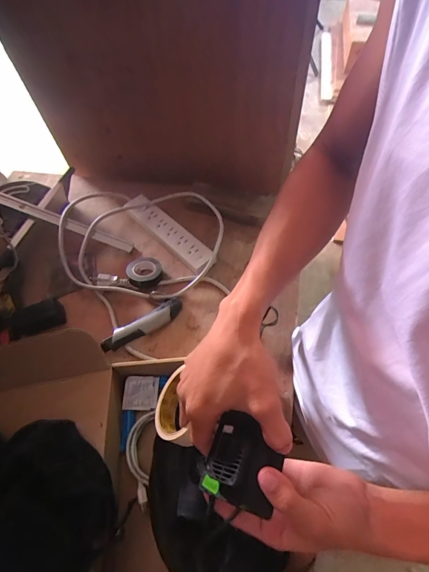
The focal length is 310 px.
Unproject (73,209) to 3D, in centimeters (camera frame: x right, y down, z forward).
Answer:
(-29.6, -16.1, 66.9)

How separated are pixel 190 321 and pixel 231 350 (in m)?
0.278

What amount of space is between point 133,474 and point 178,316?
0.799ft

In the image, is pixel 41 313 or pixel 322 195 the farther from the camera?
pixel 41 313

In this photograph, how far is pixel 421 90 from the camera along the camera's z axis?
0.189 m

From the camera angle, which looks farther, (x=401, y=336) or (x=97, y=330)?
(x=97, y=330)

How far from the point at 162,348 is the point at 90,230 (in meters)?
0.292

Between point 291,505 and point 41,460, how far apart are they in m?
0.281

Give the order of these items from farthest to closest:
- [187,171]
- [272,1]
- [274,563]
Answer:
[187,171] → [272,1] → [274,563]

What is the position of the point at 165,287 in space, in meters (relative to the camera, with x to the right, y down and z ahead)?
(-0.091, 0.004, 0.588)

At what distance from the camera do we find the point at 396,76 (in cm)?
21.8

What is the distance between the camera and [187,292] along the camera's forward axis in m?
0.582

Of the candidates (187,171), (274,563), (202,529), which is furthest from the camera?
(187,171)

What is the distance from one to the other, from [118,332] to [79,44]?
41.3 centimetres

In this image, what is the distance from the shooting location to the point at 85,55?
464 millimetres

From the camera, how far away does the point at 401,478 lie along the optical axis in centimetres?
32.0

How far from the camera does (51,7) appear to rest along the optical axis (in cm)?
33.0

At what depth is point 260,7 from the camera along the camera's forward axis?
0.510 metres

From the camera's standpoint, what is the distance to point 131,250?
2.119 ft

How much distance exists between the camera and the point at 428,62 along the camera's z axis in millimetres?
183

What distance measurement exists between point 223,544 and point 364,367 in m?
0.262

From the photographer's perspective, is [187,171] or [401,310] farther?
[187,171]

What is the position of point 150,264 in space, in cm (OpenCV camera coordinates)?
(-12.3, -4.0, 60.9)
